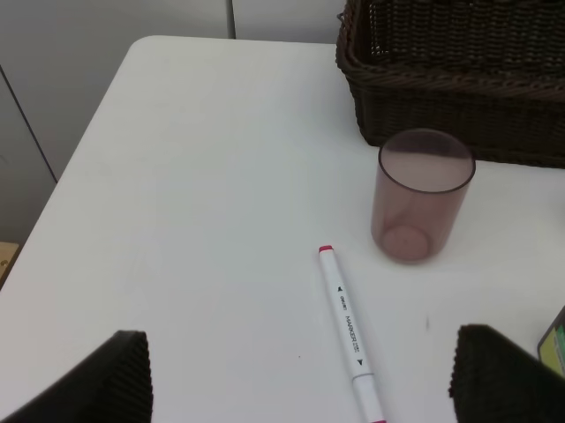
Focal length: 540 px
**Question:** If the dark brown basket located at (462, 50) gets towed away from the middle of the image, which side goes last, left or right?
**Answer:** left

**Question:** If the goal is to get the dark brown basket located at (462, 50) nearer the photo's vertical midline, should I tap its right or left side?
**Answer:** right

